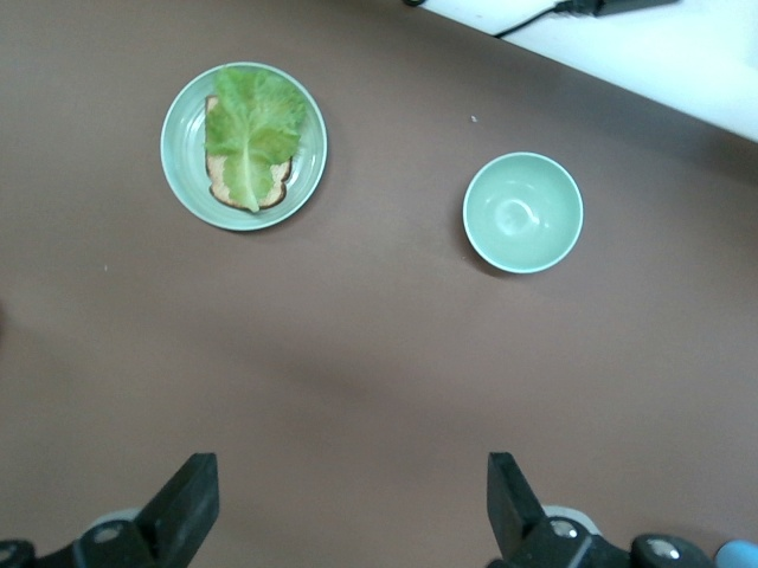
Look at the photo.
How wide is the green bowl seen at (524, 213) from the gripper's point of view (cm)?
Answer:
~13 cm.
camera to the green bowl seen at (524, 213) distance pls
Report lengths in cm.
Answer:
~55 cm.
